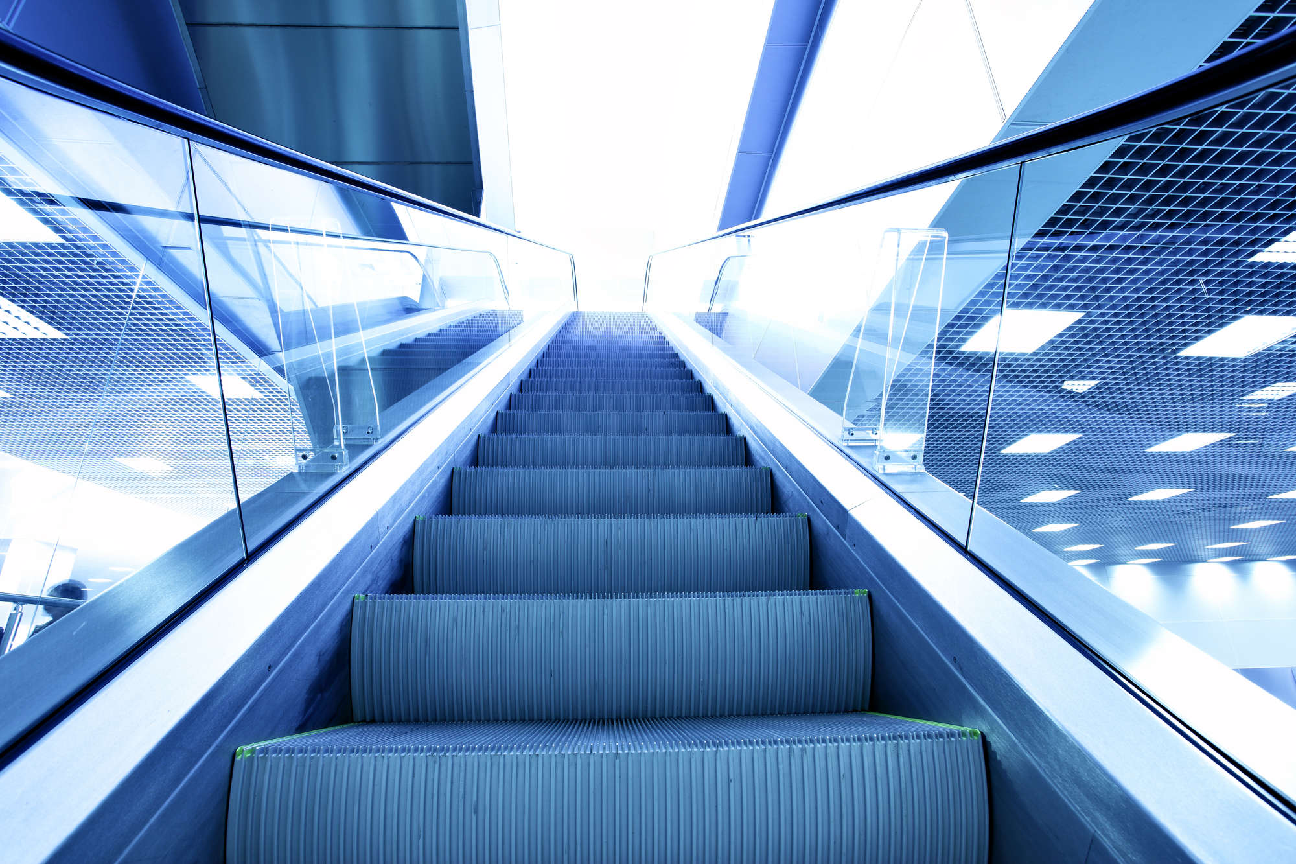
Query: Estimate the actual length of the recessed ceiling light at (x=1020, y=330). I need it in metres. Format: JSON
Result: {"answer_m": 0.65}
